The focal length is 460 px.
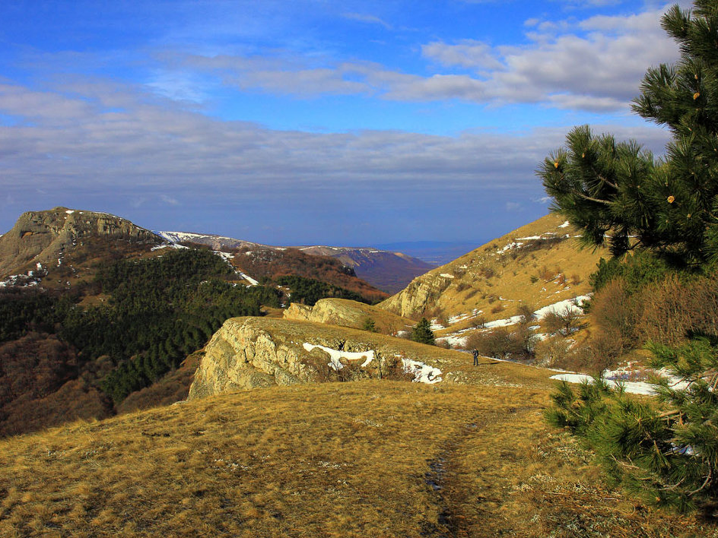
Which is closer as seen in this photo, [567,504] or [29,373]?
[567,504]

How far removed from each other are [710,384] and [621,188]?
2.35 meters

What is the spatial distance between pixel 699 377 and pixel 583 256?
173ft

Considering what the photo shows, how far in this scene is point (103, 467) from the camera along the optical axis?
853 cm

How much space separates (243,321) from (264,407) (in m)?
16.4

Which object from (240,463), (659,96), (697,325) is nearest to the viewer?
(659,96)

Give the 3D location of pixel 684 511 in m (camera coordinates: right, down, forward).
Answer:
(3.24, 2.42, 4.64)

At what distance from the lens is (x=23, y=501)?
22.0 ft

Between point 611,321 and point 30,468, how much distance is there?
26410 mm

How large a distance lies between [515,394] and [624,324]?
12059 mm

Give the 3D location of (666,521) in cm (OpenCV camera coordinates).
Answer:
(427, 352, 648)

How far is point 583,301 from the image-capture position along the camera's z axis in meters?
36.7

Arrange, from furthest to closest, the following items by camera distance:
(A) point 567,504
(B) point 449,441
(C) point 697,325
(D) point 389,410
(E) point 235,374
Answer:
(E) point 235,374, (C) point 697,325, (D) point 389,410, (B) point 449,441, (A) point 567,504

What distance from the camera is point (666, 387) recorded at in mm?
5023

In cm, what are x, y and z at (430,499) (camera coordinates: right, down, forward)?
(118, 381, 758)

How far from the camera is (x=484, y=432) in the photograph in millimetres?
11871

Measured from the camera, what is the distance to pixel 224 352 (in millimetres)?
29167

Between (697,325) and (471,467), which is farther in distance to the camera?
(697,325)

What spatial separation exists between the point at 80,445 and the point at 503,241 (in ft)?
224

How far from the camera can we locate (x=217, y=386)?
27.7 metres

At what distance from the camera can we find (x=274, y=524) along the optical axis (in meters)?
6.40

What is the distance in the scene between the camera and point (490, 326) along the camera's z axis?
4259 centimetres

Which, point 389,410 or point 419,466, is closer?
point 419,466
